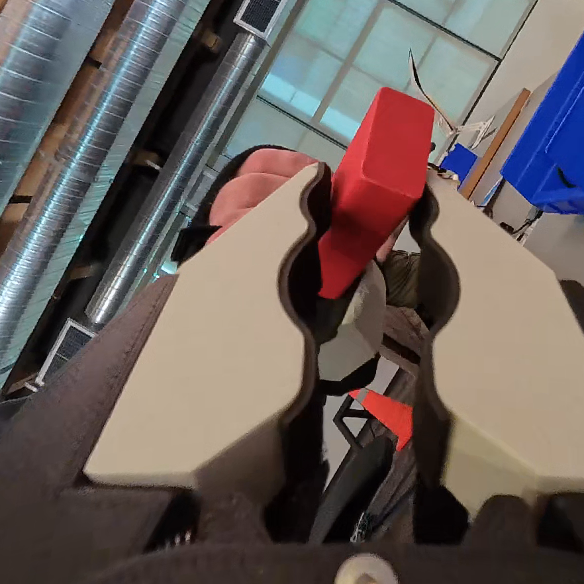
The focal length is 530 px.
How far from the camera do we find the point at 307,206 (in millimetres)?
115

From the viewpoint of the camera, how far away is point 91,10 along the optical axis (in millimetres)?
2838

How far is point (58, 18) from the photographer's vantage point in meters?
2.712

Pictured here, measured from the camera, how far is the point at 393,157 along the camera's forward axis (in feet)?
0.373

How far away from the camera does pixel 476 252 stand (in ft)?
0.315

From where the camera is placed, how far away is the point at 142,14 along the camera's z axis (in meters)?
3.275

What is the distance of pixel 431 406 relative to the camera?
0.238 feet
